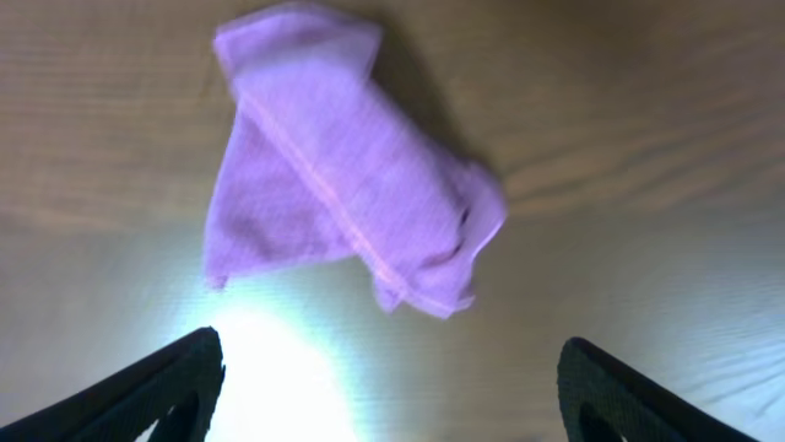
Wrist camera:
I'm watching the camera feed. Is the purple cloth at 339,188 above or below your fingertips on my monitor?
Above
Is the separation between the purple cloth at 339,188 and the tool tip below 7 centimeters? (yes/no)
No
